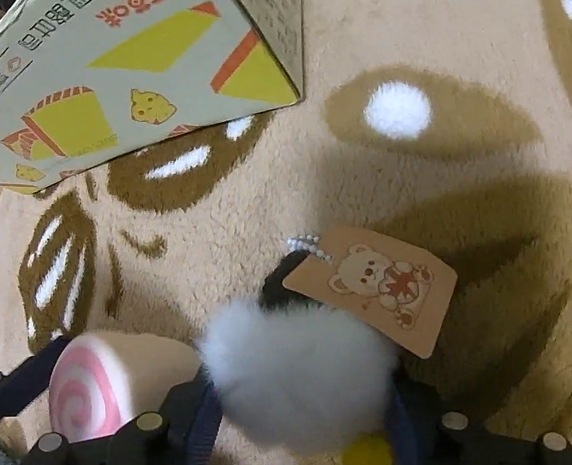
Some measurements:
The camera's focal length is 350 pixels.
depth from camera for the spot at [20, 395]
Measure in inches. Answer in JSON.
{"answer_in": 4.8}
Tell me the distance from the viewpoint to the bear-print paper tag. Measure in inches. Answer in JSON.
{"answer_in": 4.0}
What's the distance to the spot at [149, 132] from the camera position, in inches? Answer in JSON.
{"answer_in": 6.7}
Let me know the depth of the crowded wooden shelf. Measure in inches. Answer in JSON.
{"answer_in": null}
